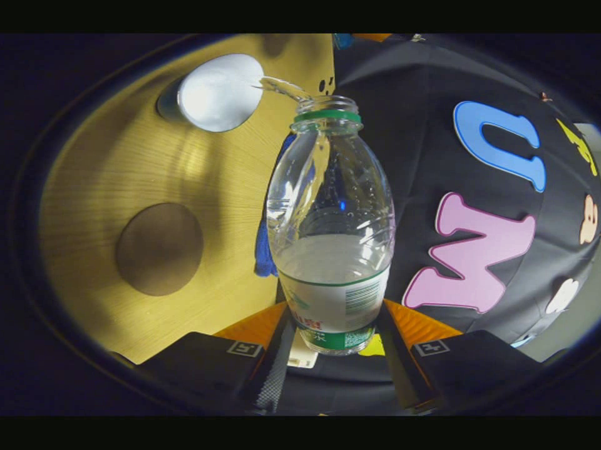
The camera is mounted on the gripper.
Query: Tell me the distance from the viewpoint to the spot at pixel x=253, y=320.
Result: 11 centimeters.
Query: How far is the spot at pixel x=313, y=165 from me, looking through this camera?
Result: 8 centimeters or so.
Query: depth of the spot at pixel x=211, y=185
Result: About 21 centimeters from the camera.
Query: Looking at this photo, what's the depth of the spot at pixel x=253, y=133?
Result: Somewhere near 25 centimeters.
Query: Report the depth value at the spot at pixel x=281, y=246.
Result: I'd say 9 centimeters.
